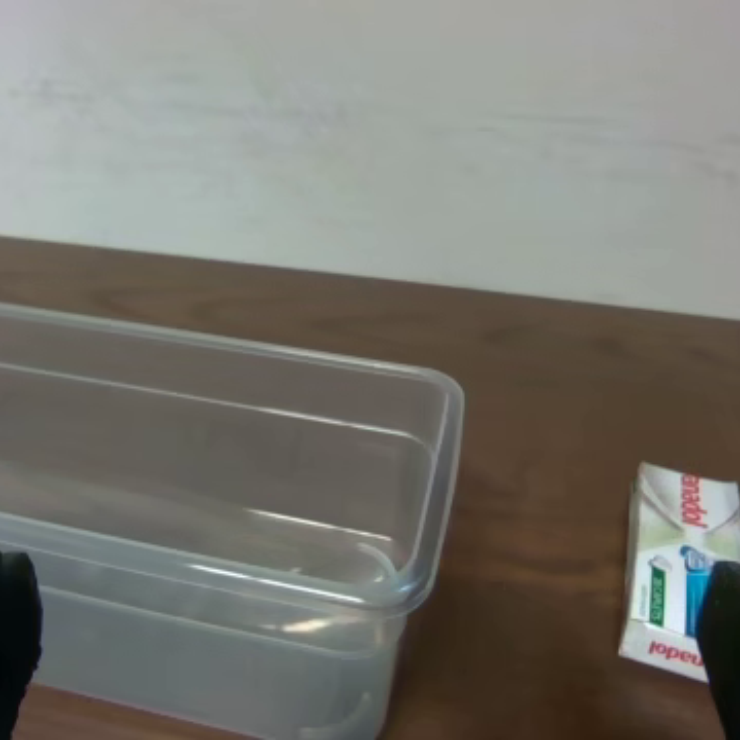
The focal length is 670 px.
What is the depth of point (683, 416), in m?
0.45
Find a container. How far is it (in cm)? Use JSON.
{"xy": [212, 473], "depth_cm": 34.8}
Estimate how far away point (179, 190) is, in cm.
62.5
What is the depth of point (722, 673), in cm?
9.0
